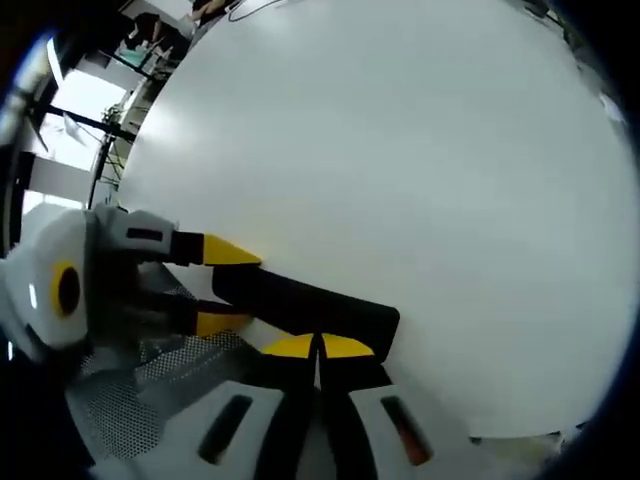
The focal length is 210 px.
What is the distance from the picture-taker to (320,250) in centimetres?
14.5

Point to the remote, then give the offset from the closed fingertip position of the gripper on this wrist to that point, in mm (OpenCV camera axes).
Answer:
(320, 308), offset (-10, -11, 6)

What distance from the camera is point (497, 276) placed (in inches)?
3.87

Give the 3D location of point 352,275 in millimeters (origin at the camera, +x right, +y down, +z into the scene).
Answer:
(22, 23, 135)

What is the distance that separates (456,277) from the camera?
11.0 cm

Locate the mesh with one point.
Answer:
[150,395]

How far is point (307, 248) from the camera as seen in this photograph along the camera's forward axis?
0.15m

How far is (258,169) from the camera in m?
0.18

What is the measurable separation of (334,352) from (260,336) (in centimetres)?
9.8

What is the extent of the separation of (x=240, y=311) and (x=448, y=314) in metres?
0.15

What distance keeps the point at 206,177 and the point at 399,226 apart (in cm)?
20.6

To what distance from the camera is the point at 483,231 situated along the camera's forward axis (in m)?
0.10

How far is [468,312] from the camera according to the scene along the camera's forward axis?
104mm

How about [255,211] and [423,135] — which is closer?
[423,135]

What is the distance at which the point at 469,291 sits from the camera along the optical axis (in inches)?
4.15

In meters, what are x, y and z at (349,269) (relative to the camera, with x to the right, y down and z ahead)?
(0.020, 0.019, 0.136)

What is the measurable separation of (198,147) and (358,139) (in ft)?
0.70

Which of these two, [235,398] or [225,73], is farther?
[225,73]

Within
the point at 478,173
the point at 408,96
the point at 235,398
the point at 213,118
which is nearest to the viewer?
the point at 235,398
